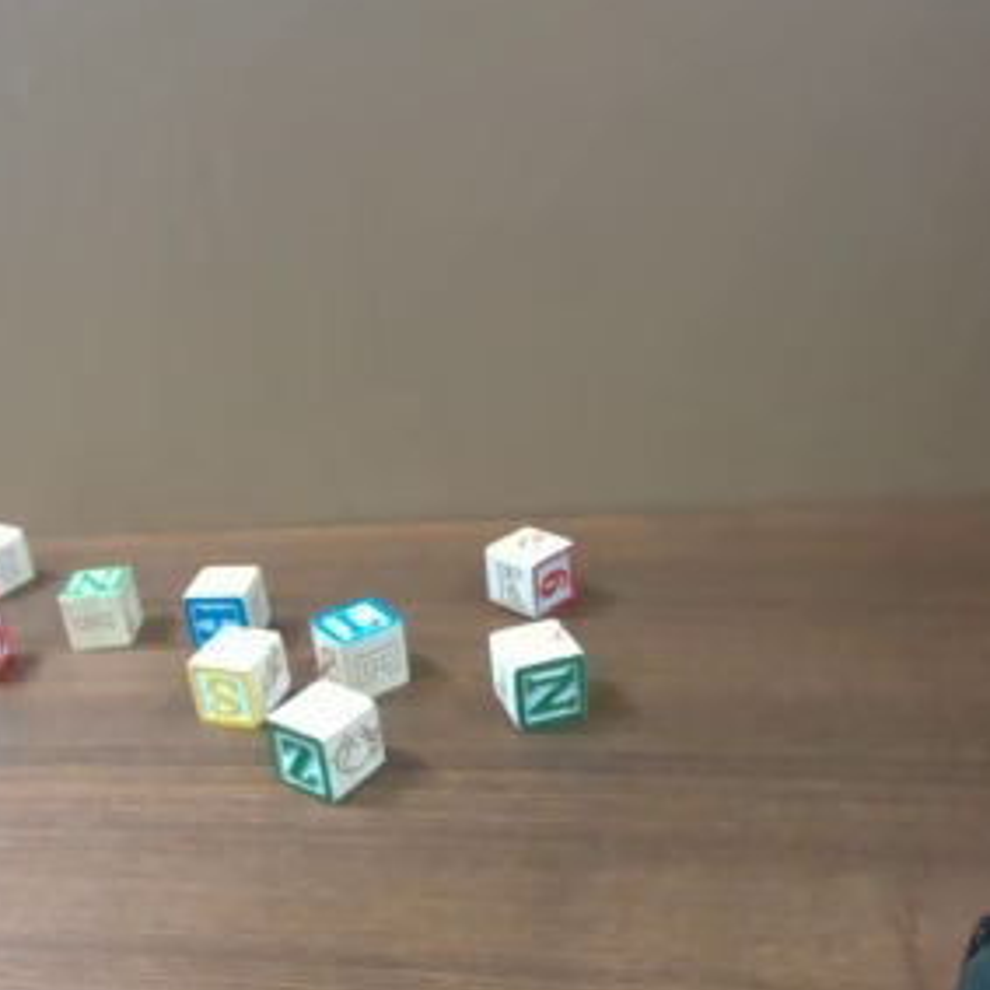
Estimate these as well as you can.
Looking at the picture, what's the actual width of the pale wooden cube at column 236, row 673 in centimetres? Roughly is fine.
~4 cm.

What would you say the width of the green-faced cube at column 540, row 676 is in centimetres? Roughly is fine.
~4 cm.

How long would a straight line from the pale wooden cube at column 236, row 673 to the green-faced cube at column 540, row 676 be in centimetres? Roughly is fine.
~12 cm.

